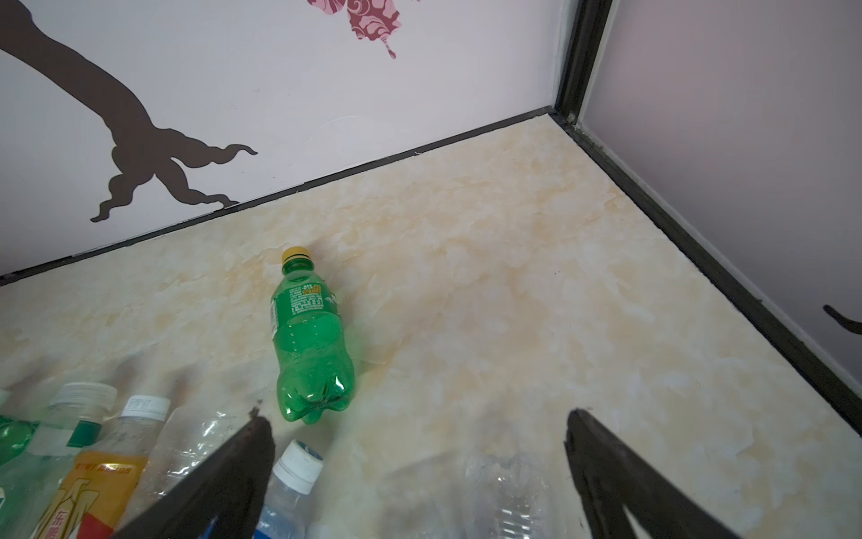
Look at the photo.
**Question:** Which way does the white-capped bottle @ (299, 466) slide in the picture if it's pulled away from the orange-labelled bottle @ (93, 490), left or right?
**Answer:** right

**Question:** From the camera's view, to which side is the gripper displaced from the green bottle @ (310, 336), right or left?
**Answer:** right

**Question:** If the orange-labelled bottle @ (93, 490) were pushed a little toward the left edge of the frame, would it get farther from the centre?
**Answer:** yes

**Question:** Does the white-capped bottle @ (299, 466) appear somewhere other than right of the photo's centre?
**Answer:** yes

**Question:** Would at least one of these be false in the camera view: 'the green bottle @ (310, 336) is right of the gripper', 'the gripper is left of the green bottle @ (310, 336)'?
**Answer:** yes

